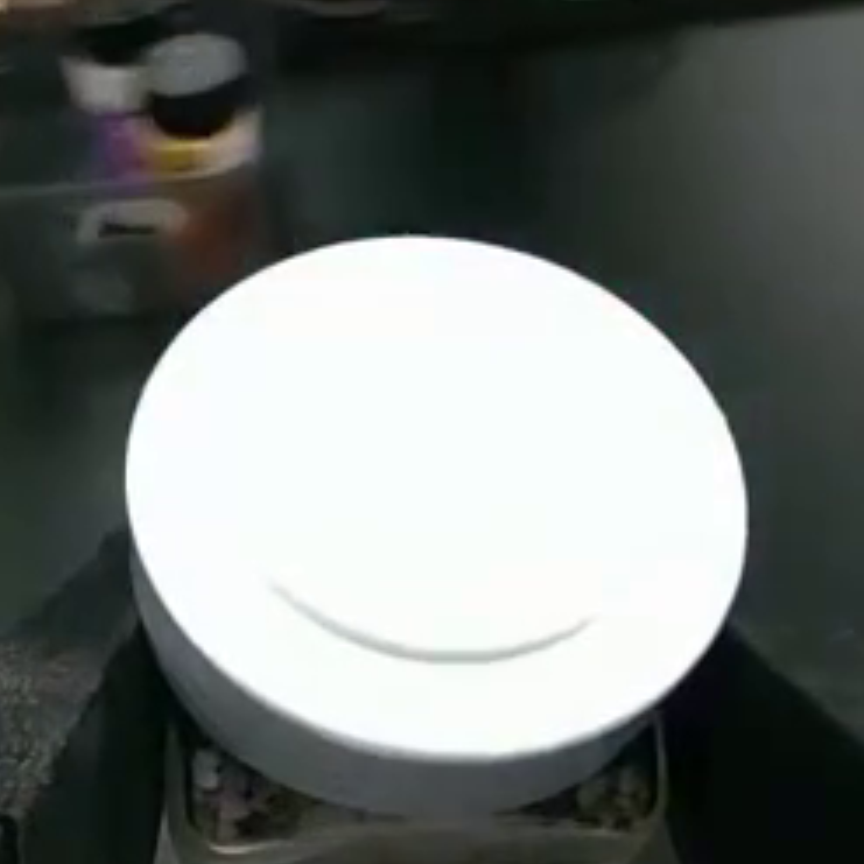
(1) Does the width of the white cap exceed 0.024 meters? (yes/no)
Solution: Yes
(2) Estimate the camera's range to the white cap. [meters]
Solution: 0.079
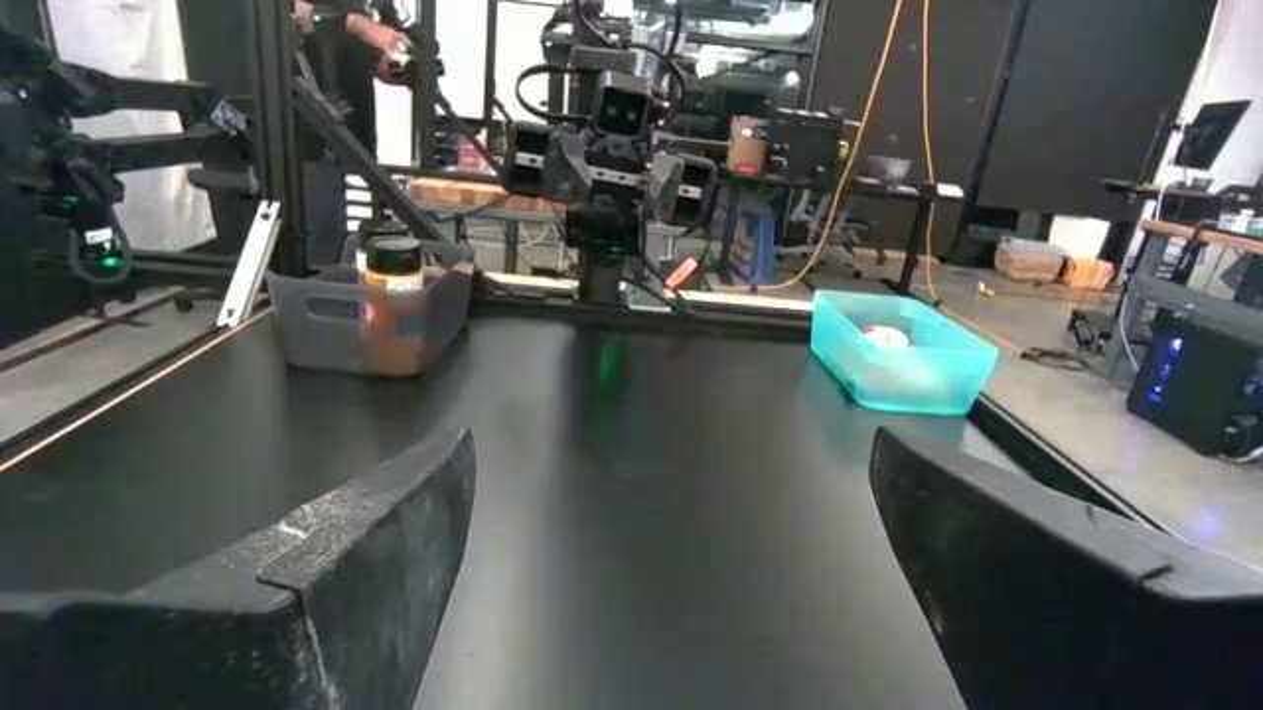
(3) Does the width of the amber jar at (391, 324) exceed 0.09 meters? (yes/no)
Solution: No
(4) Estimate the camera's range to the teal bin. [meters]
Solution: 0.580
